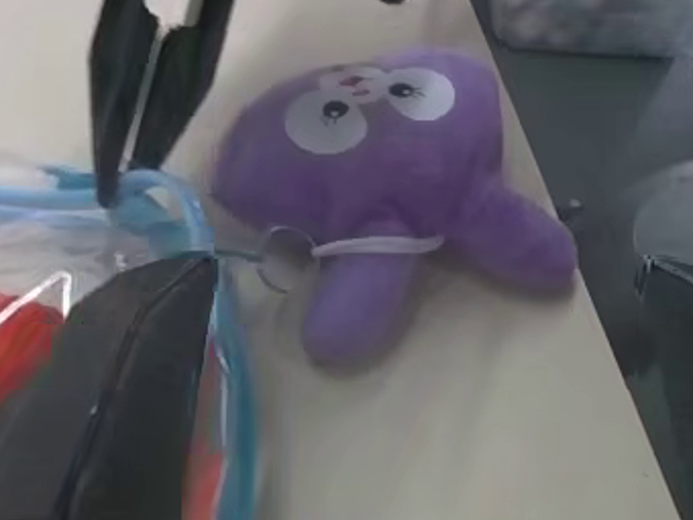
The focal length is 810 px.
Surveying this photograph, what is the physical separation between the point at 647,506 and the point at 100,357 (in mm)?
183

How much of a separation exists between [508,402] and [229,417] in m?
0.079

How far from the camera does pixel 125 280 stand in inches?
3.47

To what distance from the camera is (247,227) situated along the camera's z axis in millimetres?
254

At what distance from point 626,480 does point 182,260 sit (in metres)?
0.167

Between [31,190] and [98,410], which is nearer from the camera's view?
[98,410]

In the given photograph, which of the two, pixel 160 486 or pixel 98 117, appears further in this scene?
pixel 98 117

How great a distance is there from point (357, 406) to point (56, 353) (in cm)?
16.0

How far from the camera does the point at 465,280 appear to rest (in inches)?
9.80

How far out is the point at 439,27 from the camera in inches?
12.59

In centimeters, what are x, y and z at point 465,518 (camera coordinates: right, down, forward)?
(3.1, 6.8, 21.0)

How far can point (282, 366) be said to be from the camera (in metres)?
0.231

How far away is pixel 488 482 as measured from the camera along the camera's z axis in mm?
216

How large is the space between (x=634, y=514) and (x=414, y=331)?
0.078 m

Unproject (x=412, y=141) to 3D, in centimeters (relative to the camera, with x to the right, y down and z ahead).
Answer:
(2.0, -3.7, 24.7)

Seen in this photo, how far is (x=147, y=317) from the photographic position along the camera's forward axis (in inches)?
3.08

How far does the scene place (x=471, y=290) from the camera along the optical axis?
9.73 inches

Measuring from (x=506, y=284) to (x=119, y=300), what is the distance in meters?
0.182

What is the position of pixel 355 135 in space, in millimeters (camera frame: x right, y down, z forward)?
(3, -39, 248)

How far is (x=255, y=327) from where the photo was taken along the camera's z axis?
237 mm

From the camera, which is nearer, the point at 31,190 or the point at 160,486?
the point at 160,486
